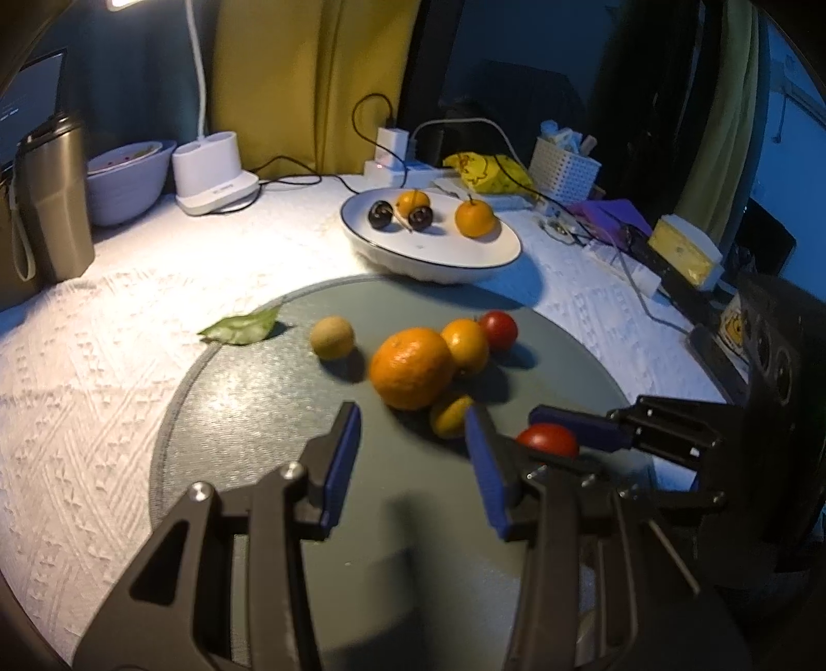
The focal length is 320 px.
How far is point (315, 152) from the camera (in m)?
0.397
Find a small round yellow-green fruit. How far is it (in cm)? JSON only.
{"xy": [331, 336], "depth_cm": 17.2}
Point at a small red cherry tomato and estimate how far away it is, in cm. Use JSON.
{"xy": [552, 438], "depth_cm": 13.4}
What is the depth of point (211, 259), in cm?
23.5
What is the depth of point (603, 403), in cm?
19.8
